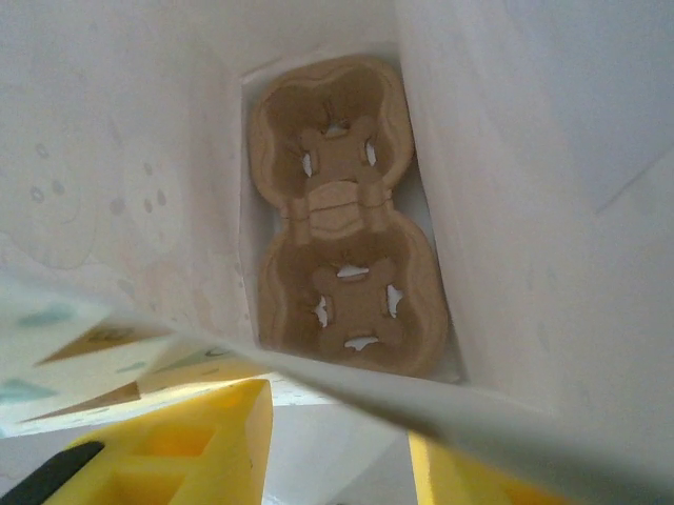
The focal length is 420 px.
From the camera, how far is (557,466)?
6.1 centimetres

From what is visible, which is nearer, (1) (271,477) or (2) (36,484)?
(2) (36,484)

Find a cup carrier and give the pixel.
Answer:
[337,262]

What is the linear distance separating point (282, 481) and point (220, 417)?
22.2 cm

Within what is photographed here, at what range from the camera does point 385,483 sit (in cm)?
24.7

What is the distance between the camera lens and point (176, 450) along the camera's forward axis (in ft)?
0.238

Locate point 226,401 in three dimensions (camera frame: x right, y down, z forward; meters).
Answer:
(-0.021, 0.029, 0.079)

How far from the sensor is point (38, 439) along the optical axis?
307mm

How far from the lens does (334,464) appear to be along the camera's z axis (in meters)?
0.257

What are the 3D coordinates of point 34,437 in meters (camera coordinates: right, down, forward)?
(-0.226, 0.139, 0.308)

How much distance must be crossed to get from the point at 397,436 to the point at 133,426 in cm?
21.4

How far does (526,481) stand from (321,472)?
22.6 cm

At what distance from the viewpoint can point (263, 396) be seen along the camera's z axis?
85mm

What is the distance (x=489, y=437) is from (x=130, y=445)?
60 mm

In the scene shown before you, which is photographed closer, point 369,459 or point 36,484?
point 36,484

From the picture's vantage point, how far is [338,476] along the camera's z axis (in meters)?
0.254

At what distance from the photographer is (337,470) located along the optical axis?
0.255 meters

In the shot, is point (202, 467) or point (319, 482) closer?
point (202, 467)
